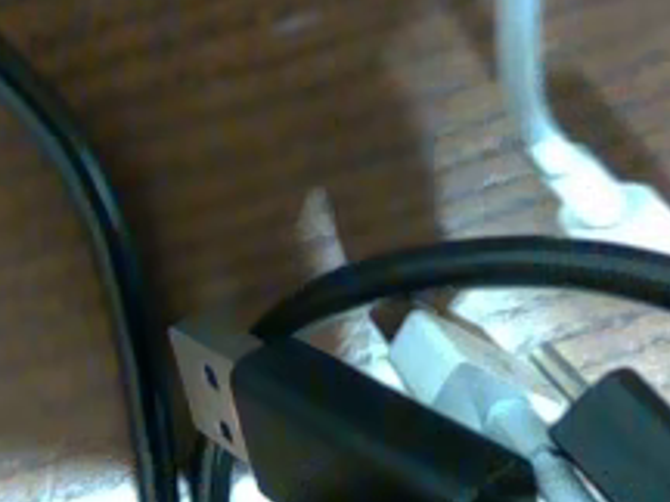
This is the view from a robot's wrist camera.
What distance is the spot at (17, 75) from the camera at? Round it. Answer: 9 centimeters
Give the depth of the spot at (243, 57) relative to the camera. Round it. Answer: 9 centimeters
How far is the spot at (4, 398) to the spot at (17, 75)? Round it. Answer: 3 centimeters
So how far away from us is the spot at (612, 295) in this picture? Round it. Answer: 10 centimeters
